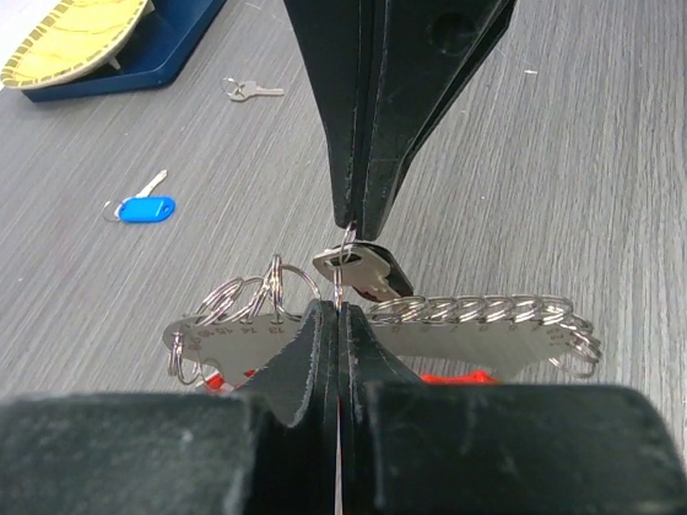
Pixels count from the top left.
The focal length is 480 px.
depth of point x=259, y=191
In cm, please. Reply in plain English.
Measured from the camera, point x=259, y=191 is 34.0 cm away.
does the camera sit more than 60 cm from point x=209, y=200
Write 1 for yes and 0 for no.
0
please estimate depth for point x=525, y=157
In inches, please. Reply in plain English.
Along the camera's viewing axis, point x=525, y=157 is 11.2 in out.
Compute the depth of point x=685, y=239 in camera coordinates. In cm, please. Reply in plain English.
Measured from the camera, point x=685, y=239 is 23.0 cm away.
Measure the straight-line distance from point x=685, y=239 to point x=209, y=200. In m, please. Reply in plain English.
The distance from point x=685, y=239 to point x=209, y=200 is 0.292 m.
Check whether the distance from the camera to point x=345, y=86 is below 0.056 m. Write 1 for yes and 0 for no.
0
